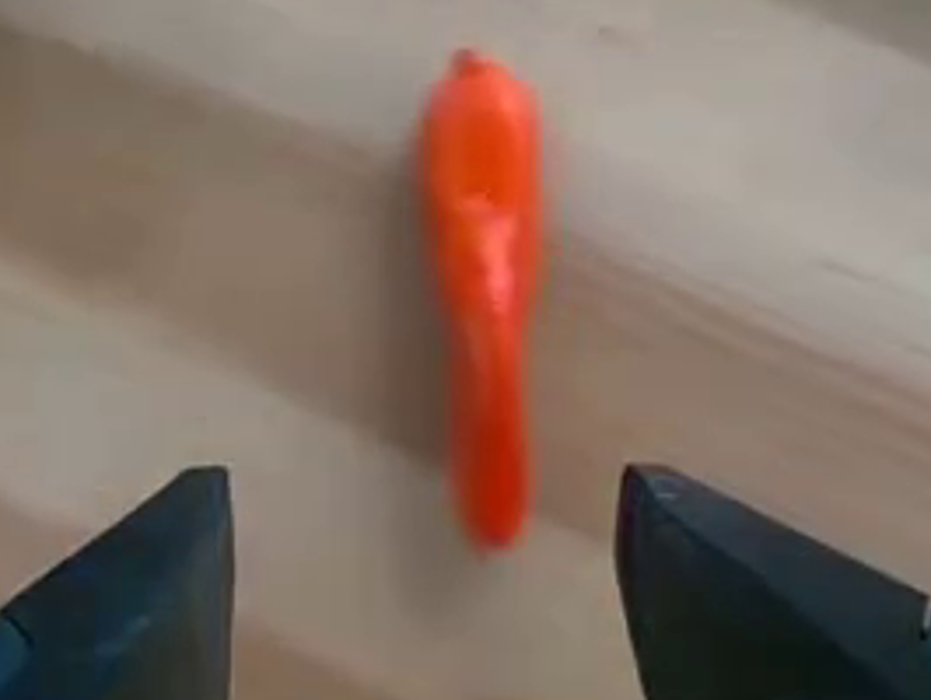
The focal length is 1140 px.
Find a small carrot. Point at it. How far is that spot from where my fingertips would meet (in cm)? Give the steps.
Where the fingertips would meet: at (448, 514), depth ~ 10.9 cm
Small carrot: at (477, 141), depth ~ 13.8 cm
Forward = object depth - fingertip depth = 13.8 - 10.9 = 2.9 cm
Right of the fingertips ~ 0.6 cm
Down from the fingertips ~ -4.0 cm
Distance = sqrt(forward**2 + right**2 + down**2) = sqrt(2.9**2 + 0.6**2 + (-4.0)**2) = 5.0 cm
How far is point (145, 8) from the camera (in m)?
0.151
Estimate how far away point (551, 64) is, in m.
0.147
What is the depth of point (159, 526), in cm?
8.8
